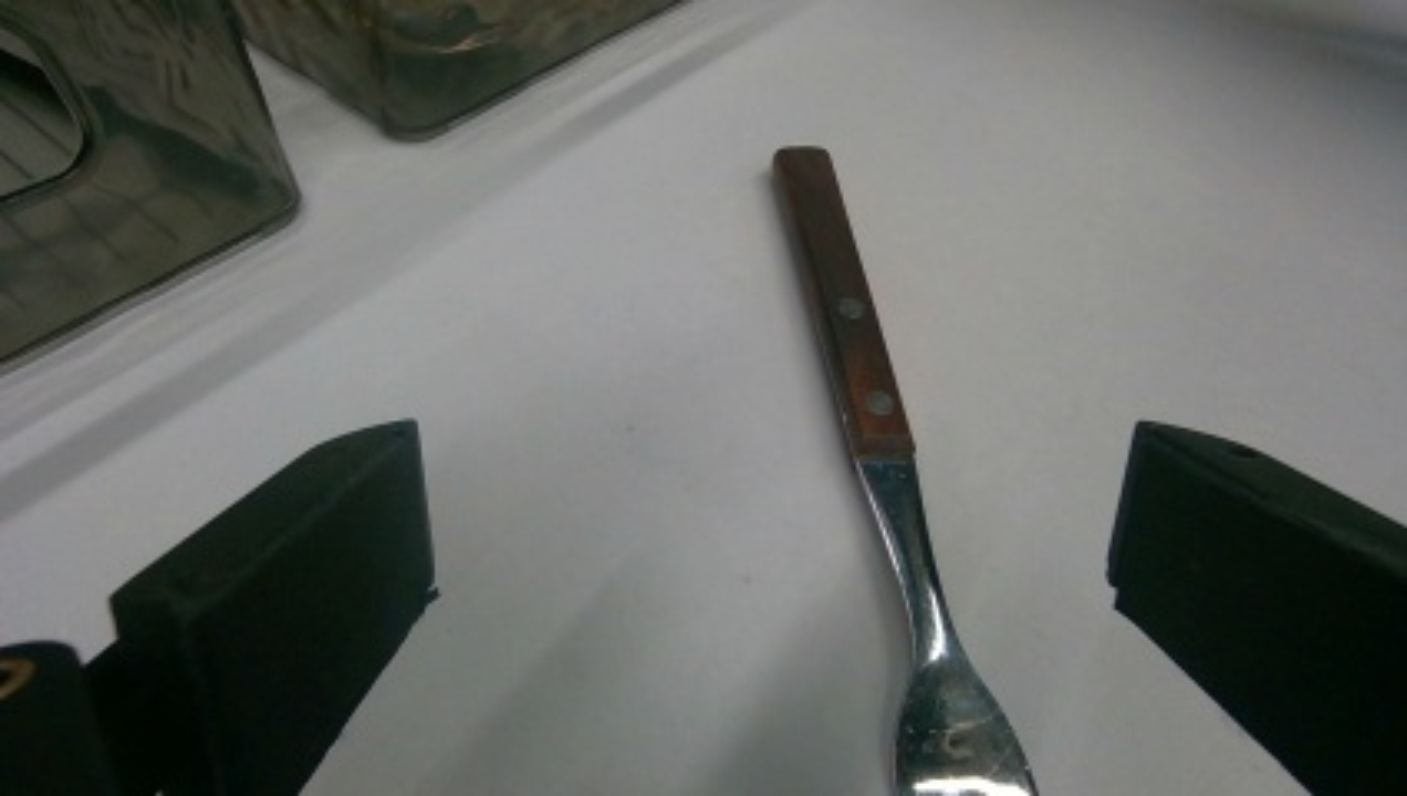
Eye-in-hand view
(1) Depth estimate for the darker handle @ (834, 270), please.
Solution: 17.1 cm.
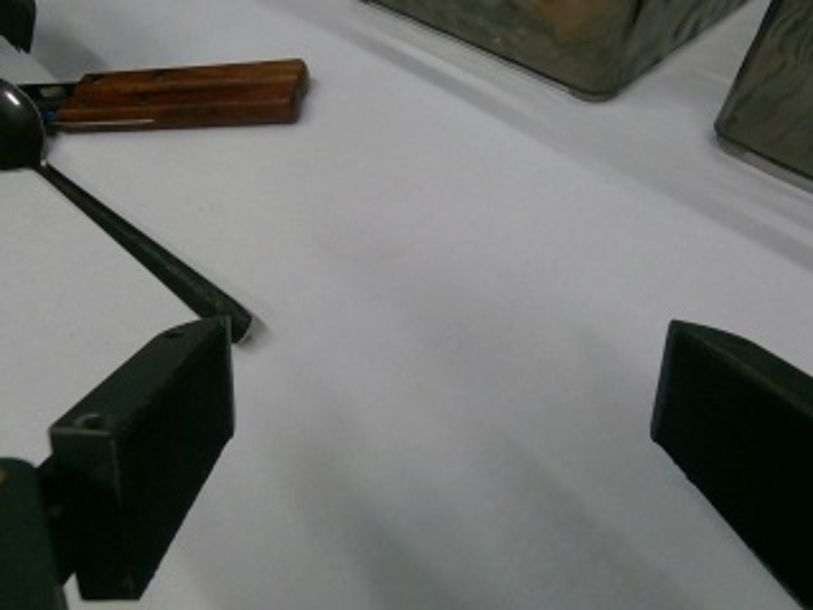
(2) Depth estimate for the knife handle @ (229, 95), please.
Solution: 21.3 cm.
